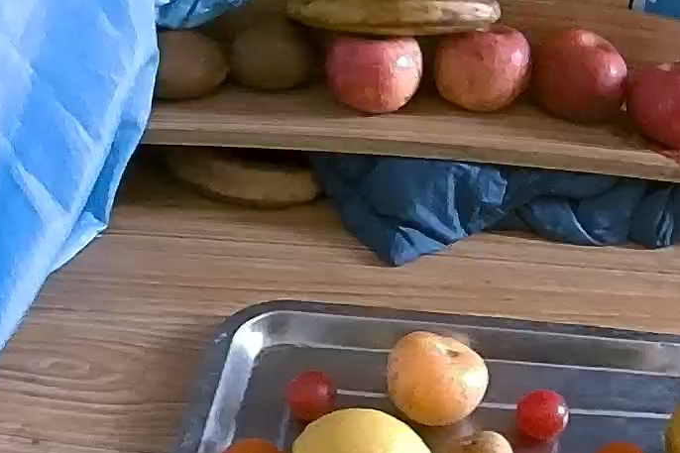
(1) If a spotlight crossed the photo starting at the left edge, would it light the metal tray near <227, 358> after or before lighting the centre?
Solution: before
(2) If the metal tray near <227, 358> gets towed away from the middle of the image, which side goes last, left or right?
Solution: right
